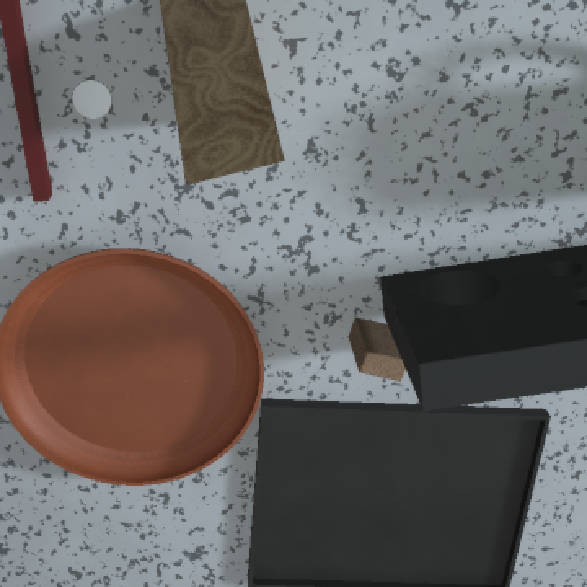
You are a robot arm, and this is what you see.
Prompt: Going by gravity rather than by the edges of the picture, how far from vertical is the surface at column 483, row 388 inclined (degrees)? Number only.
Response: 90

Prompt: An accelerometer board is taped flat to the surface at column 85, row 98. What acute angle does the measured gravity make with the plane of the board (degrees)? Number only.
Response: 90

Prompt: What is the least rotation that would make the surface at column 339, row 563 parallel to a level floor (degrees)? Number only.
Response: 0

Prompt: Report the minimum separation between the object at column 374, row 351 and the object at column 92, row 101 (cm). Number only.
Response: 22.0

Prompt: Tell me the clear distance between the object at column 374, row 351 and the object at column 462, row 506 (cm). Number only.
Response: 4.9

